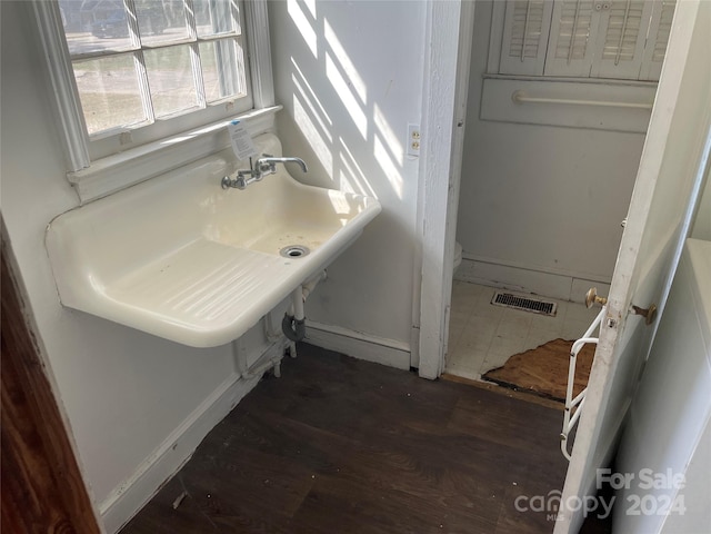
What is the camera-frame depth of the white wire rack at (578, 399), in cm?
141.3
